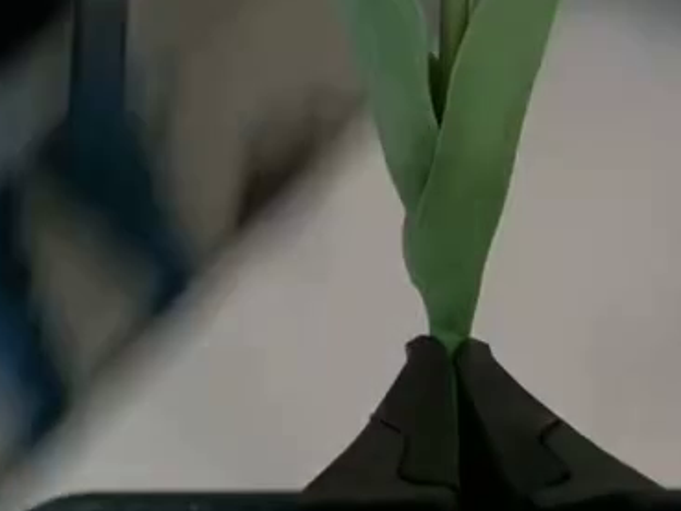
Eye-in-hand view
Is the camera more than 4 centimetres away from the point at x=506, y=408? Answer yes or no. Yes.
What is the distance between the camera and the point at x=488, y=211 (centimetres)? Approximately 10.9 centimetres.
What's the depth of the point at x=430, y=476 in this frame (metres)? Approximately 0.059 metres.
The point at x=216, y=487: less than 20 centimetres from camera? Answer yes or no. No.
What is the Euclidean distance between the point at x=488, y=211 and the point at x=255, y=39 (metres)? Approximately 1.504 metres.
